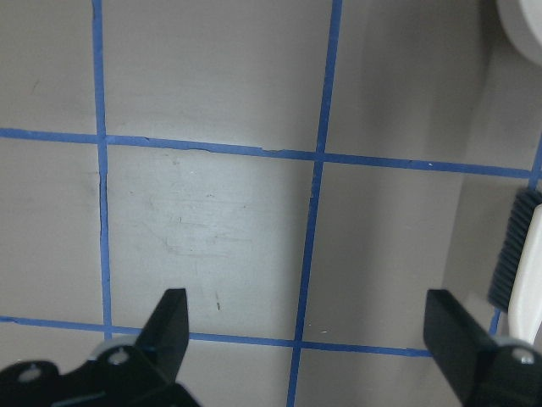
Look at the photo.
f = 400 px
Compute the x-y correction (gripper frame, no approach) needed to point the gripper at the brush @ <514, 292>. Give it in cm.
right by 24 cm and down by 11 cm
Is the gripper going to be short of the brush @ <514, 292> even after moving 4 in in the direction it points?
yes
